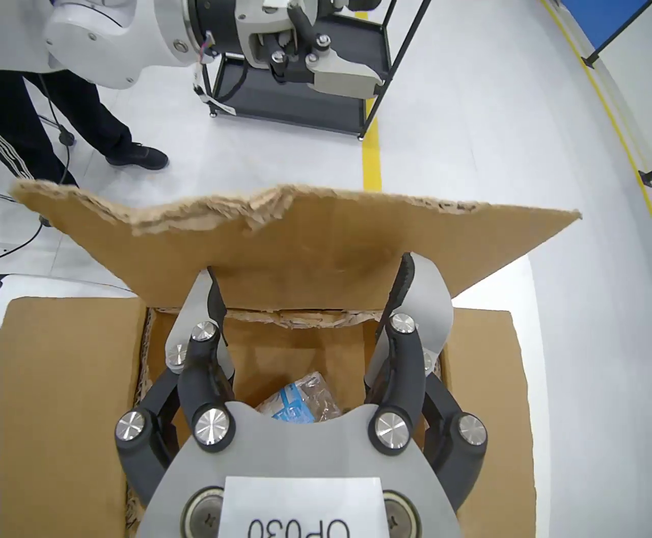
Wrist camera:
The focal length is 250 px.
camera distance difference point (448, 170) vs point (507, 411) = 108.2 centimeters
